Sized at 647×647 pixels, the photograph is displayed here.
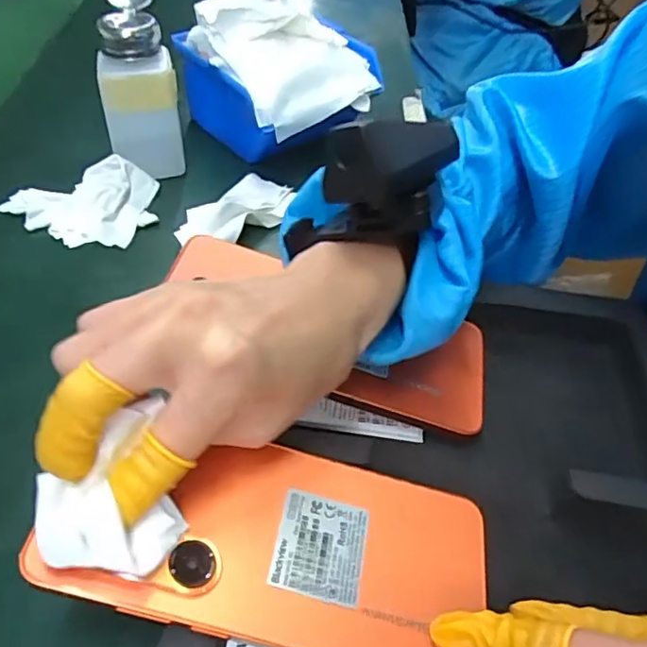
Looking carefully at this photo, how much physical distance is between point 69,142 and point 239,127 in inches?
6.70

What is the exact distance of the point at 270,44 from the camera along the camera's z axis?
1.449ft

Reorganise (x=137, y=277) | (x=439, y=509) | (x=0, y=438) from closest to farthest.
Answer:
(x=439, y=509), (x=0, y=438), (x=137, y=277)

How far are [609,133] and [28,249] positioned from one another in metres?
0.348

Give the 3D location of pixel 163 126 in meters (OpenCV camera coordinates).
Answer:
(-0.115, -0.139, 0.413)

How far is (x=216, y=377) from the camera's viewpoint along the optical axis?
0.592ft

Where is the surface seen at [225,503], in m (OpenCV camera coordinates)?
(-0.039, 0.071, 0.216)

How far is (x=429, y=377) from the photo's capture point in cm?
29.3

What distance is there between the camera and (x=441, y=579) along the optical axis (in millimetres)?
221

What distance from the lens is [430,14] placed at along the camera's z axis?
1.007m

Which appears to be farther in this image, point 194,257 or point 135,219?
point 135,219

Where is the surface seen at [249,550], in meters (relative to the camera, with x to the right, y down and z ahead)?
(-0.028, 0.086, 0.207)

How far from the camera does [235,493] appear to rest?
221mm

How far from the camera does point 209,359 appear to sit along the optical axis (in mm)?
181

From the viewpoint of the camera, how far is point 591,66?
29.9cm

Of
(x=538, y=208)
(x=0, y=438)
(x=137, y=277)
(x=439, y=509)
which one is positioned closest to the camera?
(x=439, y=509)

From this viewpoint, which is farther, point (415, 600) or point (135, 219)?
point (135, 219)

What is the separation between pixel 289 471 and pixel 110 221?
9.57 inches

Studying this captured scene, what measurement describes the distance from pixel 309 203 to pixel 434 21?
85.2 cm

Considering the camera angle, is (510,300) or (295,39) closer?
(510,300)

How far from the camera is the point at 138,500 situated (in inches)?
7.24

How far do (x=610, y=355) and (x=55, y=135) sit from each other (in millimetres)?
475

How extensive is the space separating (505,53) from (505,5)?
69 mm
